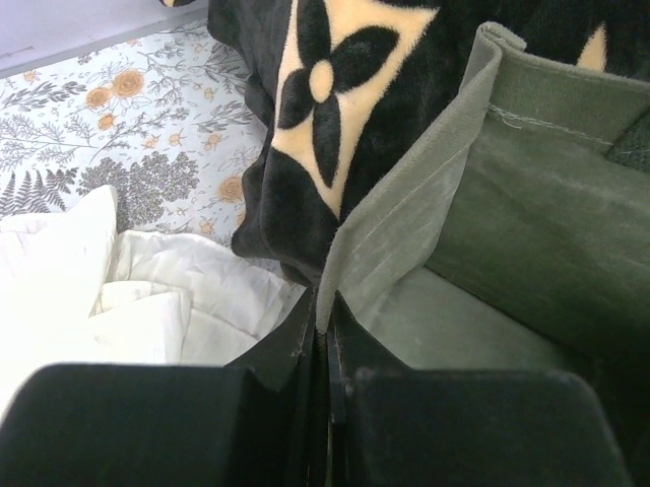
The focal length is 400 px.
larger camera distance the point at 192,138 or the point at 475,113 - the point at 192,138
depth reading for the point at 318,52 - 9.8 inches
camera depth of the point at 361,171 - 10.7 inches
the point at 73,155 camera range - 18.1 inches
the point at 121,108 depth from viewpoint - 18.5 inches
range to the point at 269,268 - 15.6 inches
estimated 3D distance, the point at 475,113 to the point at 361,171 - 5.5 inches
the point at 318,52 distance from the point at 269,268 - 8.4 inches
